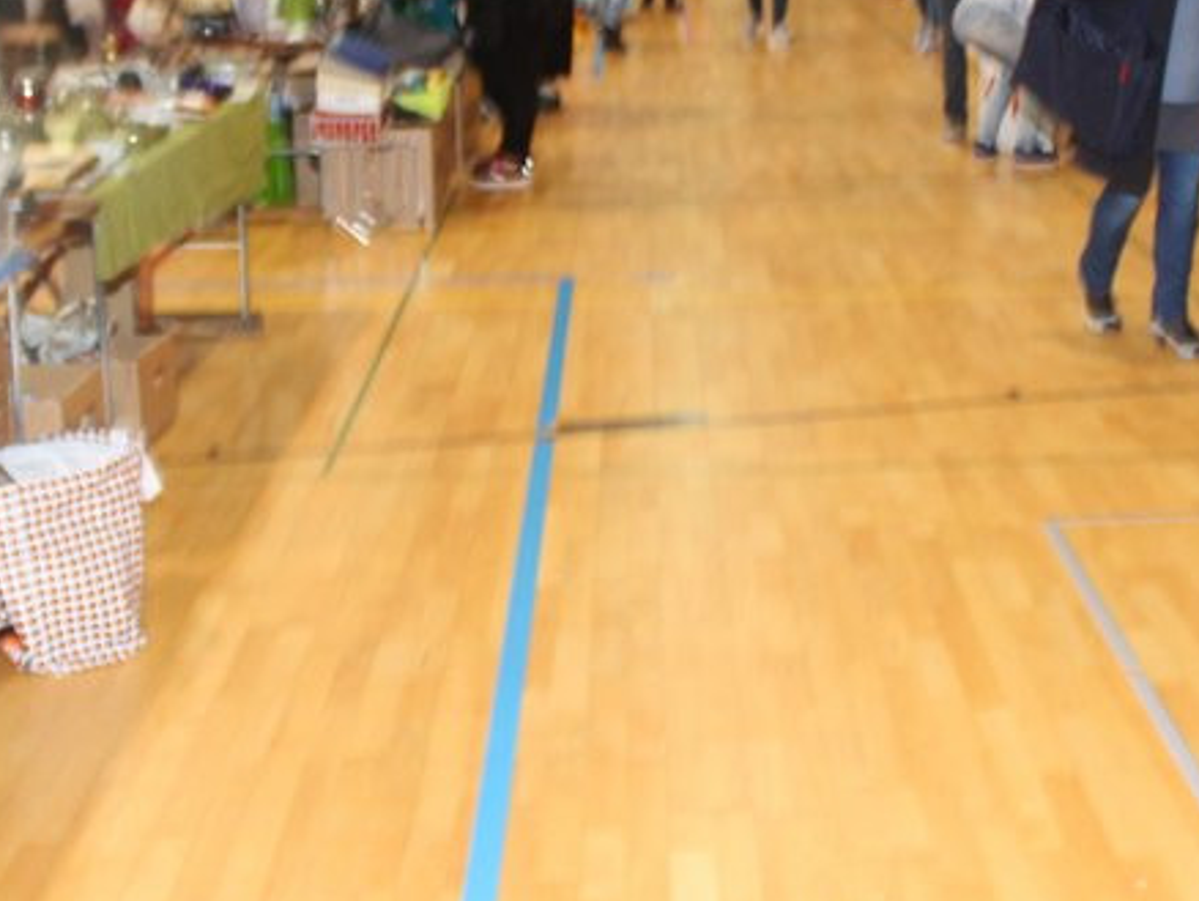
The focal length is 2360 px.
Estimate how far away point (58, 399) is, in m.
5.535
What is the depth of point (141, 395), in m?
6.199
